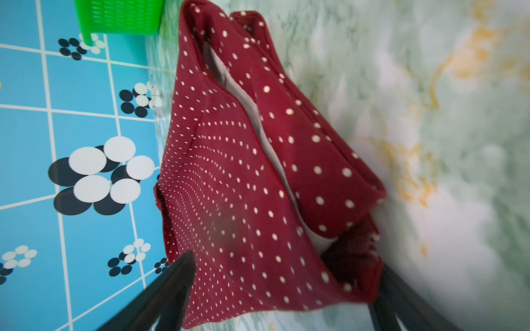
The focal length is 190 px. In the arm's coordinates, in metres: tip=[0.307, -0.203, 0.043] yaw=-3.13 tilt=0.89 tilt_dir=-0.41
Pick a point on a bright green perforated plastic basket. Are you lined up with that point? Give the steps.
Bright green perforated plastic basket: pixel (105, 16)
Where the gripper would land if lowered vertically: (284, 253)
Error right in the picture: about -0.323 m
Error up in the picture: about 0.215 m
Picture right, in the arm's axes = (cos(yaw), sin(yaw)) = (cos(-3.13), sin(-3.13)) = (-1.000, -0.012)
Picture up, in the arm's axes = (-sin(yaw), cos(yaw)) = (0.012, -1.000)
Move = error right * picture right + error up * picture up = -0.323 * (-1.000, -0.012) + 0.215 * (0.012, -1.000) = (0.326, -0.211) m
New position = tip + move = (0.307, -0.203) + (0.326, -0.211) = (0.633, -0.414) m
Length of the move = sqrt(0.326^2 + (-0.211)^2) = 0.388 m
Lined up (within 0.02 m)? 0.388 >= 0.02, so no
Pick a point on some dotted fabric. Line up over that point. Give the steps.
Dotted fabric: pixel (227, 207)
Where the gripper would land if lowered vertically: (284, 253)
Error right in the picture: about -0.082 m
Error up in the picture: about -0.004 m
Picture right, in the arm's axes = (cos(yaw), sin(yaw)) = (cos(-3.13), sin(-3.13)) = (-1.000, -0.012)
Picture up, in the arm's axes = (-sin(yaw), cos(yaw)) = (0.012, -1.000)
Move = error right * picture right + error up * picture up = -0.082 * (-1.000, -0.012) + (-0.004) * (0.012, -1.000) = (0.082, 0.005) m
New position = tip + move = (0.307, -0.203) + (0.082, 0.005) = (0.389, -0.198) m
Length of the move = sqrt(0.082^2 + 0.005^2) = 0.082 m
Lined up to begin with (within 0.02 m)? 0.082 >= 0.02, so no
